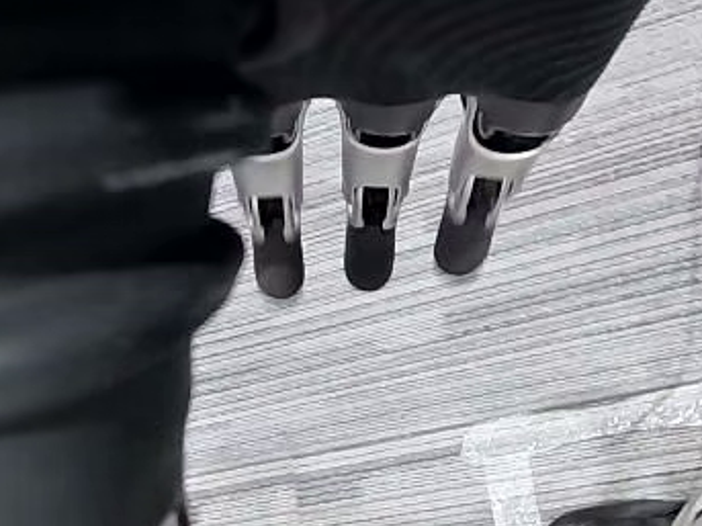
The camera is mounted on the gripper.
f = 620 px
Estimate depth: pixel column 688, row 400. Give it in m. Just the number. 0.519
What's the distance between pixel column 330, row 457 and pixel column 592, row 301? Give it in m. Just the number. 0.285
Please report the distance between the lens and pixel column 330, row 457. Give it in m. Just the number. 0.592
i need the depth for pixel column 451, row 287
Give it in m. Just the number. 0.604
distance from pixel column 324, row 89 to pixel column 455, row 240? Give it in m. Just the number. 0.089
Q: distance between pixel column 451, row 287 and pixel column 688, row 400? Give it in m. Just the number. 0.224
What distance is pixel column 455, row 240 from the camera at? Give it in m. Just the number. 0.163
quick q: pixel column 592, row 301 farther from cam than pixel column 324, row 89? Yep.
